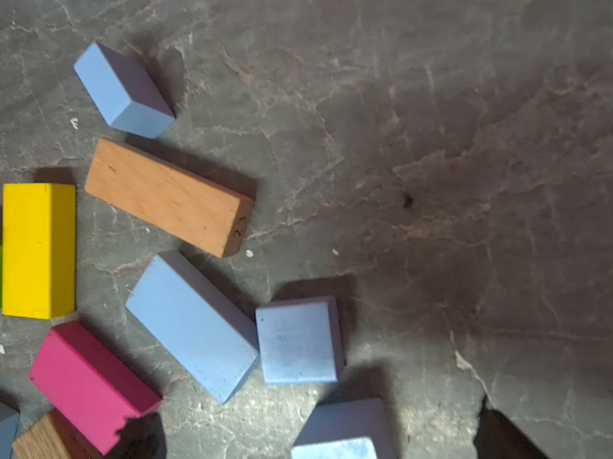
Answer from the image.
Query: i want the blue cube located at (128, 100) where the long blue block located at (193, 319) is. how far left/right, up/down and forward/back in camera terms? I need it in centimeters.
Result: 2.3 right; 8.2 down; 0.8 forward
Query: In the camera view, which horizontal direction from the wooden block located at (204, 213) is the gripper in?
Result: right
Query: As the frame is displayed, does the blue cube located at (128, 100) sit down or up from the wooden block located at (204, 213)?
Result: up
